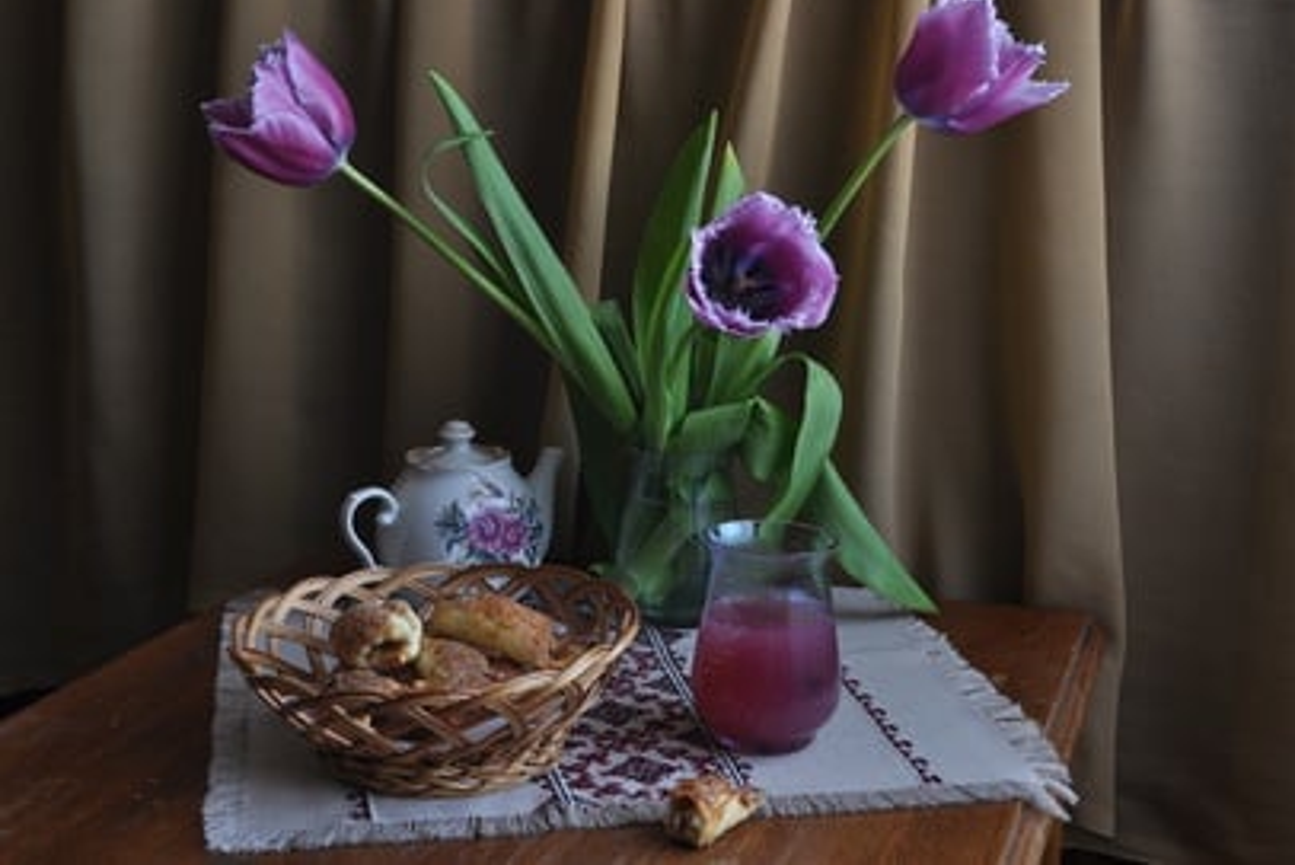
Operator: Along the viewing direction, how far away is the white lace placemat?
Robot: Maybe 1.33 metres.
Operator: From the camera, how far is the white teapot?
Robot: 1.50 metres or so.
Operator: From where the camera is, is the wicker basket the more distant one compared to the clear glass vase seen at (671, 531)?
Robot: no
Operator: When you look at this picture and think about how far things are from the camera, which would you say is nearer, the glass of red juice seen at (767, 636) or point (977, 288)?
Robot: Pretty sure it's the glass of red juice seen at (767, 636).
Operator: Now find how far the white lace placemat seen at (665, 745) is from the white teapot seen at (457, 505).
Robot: About 0.24 metres, straight-line.
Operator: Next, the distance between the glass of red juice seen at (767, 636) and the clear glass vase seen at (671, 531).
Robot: About 0.20 metres.
